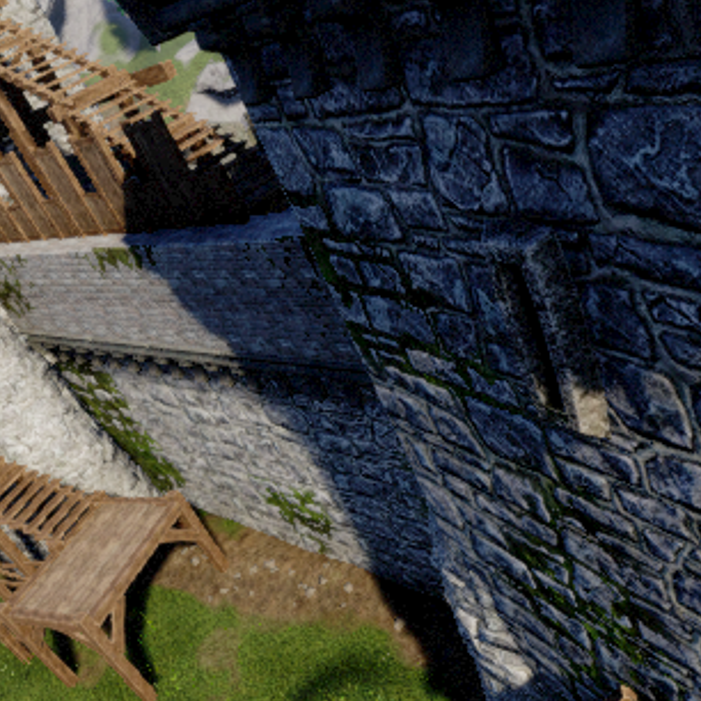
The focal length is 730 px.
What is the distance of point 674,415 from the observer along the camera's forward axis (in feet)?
16.8

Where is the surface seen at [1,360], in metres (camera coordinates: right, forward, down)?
(-9.77, 20.81, 0.30)

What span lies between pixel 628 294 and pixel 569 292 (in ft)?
1.56

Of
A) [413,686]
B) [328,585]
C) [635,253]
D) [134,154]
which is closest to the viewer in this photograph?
[635,253]

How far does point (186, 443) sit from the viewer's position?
21002 millimetres

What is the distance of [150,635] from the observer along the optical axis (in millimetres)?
20333

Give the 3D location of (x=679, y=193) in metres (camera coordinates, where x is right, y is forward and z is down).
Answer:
(1.83, 4.02, -0.87)

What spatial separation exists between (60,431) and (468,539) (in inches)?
615

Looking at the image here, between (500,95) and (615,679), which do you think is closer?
(500,95)

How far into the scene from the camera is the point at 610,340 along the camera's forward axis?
5.18m

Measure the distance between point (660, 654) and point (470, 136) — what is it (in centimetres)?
563

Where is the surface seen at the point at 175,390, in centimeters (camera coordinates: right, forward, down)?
(-453, 1918, 105)

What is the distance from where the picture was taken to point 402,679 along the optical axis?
1629 centimetres

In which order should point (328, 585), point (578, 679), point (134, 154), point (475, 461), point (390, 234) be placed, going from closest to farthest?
point (390, 234)
point (475, 461)
point (578, 679)
point (134, 154)
point (328, 585)

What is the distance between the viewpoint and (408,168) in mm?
5898

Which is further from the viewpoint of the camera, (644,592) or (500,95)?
(644,592)

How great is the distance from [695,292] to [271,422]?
13.4 meters

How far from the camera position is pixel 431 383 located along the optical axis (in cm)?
788

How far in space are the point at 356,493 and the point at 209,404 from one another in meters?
4.48

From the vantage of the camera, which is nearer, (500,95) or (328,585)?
(500,95)

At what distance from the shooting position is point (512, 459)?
7440 millimetres

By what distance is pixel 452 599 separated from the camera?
11.6m

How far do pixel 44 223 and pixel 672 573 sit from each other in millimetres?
16356
